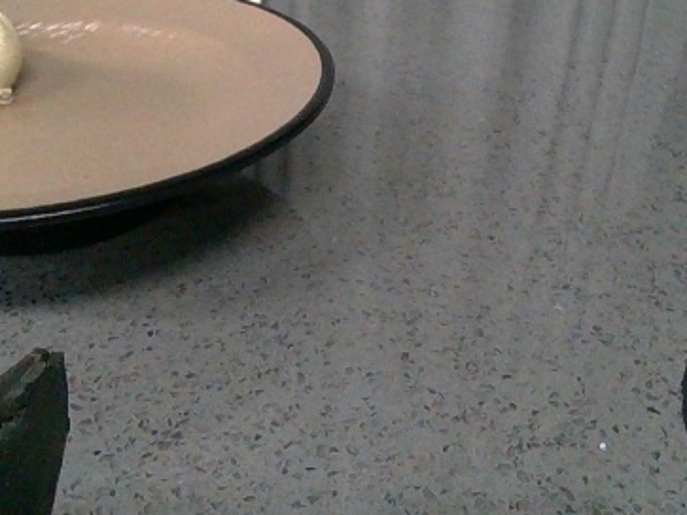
**Question:** Along the approach axis only, how far from the fingertips to the plate near (152, 89)? Roughly is fine. Write numbers in words.
**Answer:** Twenty-two centimetres.

**Question:** Determine if the plate near (152, 89) is positioned left of the end effector. Write 1 for yes and 0 for no.
**Answer:** 1

